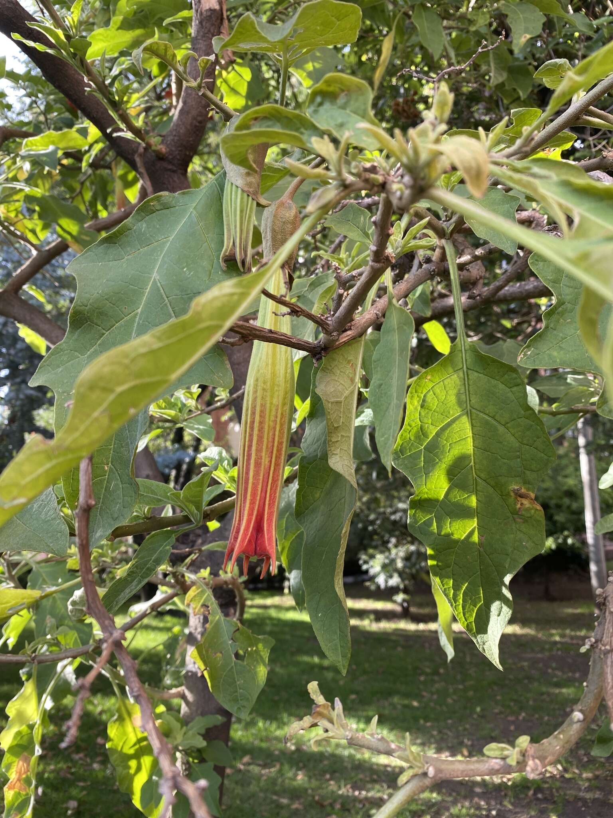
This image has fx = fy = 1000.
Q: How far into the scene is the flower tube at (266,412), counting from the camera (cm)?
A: In camera coordinates, the flower tube at (266,412) has a depth of 45.3 cm.
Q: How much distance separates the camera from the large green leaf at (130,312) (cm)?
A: Along the camera's viewing axis, the large green leaf at (130,312) is 48.1 cm out.
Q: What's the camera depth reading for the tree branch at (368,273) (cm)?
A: Measured from the camera, the tree branch at (368,273) is 42.3 cm away.
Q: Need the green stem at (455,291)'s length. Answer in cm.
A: In real life, the green stem at (455,291) is about 5.5 cm long.
